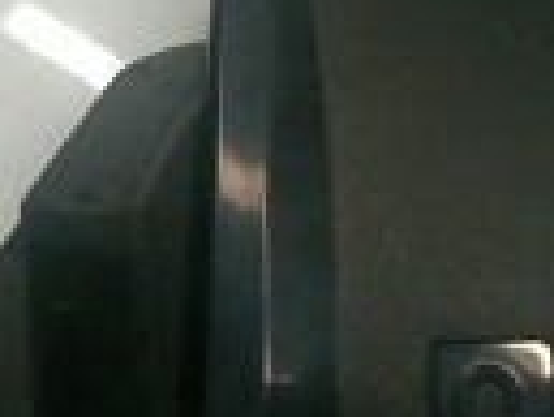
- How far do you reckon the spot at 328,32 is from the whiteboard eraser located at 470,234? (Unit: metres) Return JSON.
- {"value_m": 0.021}
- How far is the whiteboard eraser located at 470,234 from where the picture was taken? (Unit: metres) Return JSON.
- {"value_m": 0.074}
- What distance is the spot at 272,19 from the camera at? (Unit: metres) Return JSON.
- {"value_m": 0.080}
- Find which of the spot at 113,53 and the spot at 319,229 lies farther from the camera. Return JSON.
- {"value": "spot at 113,53"}
